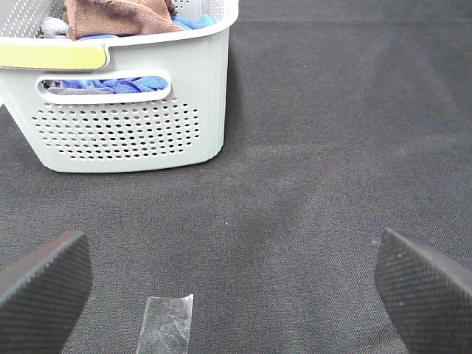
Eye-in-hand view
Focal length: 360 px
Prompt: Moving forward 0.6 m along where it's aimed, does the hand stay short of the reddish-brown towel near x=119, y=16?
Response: No.

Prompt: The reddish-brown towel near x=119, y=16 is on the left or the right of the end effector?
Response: Left.

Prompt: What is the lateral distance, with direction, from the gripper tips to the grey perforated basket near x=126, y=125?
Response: Left: 0.108 m.

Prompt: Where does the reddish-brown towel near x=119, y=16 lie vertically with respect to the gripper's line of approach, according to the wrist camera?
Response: Up: 0.078 m.

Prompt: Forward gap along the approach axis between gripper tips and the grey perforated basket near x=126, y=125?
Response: Approximately 0.266 m.

